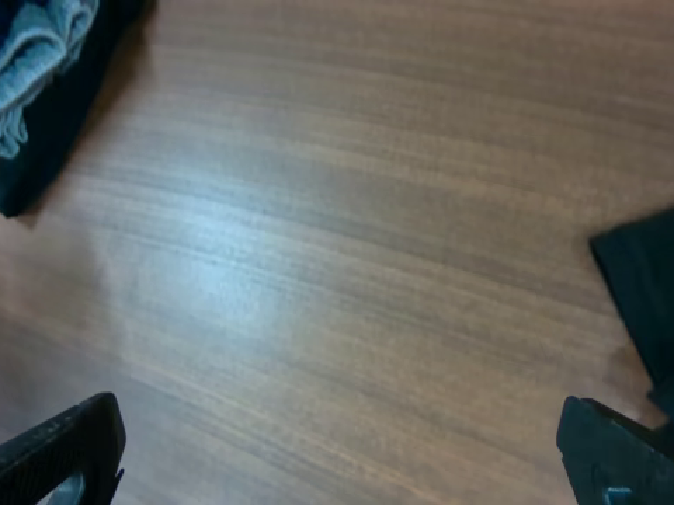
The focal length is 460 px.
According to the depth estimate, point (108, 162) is 42 cm from the camera.
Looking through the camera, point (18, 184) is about 41 cm away.
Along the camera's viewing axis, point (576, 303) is 28 cm out.
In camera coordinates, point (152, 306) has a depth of 37 cm.
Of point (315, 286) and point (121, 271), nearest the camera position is point (315, 286).
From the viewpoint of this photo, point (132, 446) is 34 cm away.
